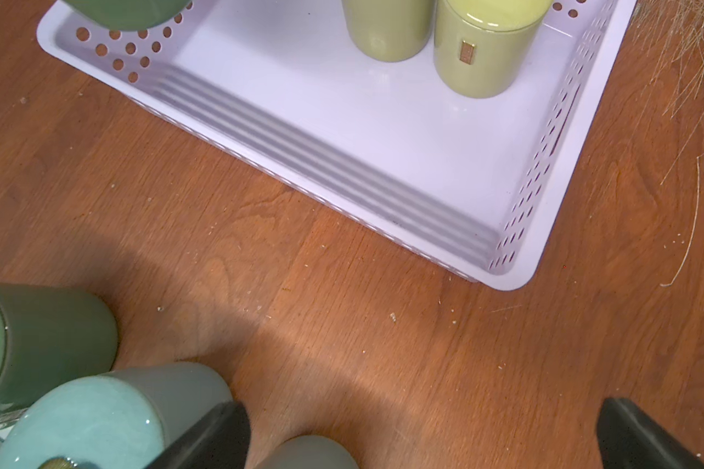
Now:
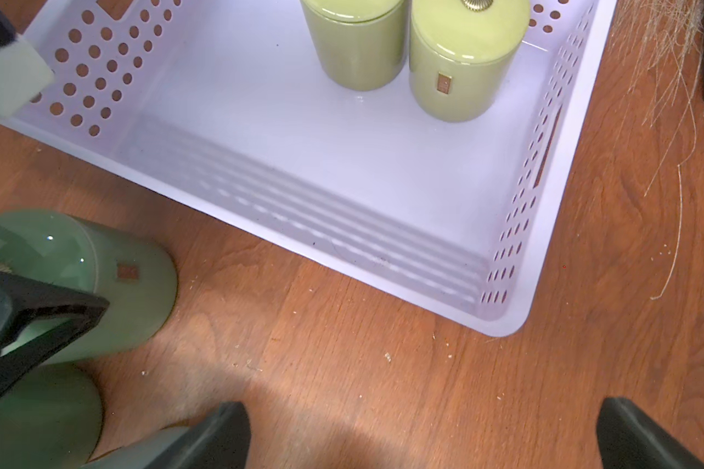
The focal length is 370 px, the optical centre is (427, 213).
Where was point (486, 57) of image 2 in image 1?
[511, 26]
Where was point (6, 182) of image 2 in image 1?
[48, 121]
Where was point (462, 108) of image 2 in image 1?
[483, 85]
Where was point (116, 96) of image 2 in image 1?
[155, 47]
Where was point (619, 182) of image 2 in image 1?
[636, 169]
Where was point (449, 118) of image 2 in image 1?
[469, 94]
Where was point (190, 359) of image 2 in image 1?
[204, 299]
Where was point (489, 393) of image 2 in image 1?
[491, 362]
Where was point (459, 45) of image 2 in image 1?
[485, 13]
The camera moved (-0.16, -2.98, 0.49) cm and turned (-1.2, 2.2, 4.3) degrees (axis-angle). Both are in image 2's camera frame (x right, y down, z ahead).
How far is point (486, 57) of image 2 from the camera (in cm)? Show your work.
Same point in image 1: (511, 26)
Lens distortion: small, but non-square pixels can throw off triangulation
Estimated depth: about 23.6 cm
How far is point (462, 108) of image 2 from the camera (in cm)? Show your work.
Same point in image 1: (483, 85)
Lens distortion: small, but non-square pixels can throw off triangulation
Estimated depth: about 28.9 cm
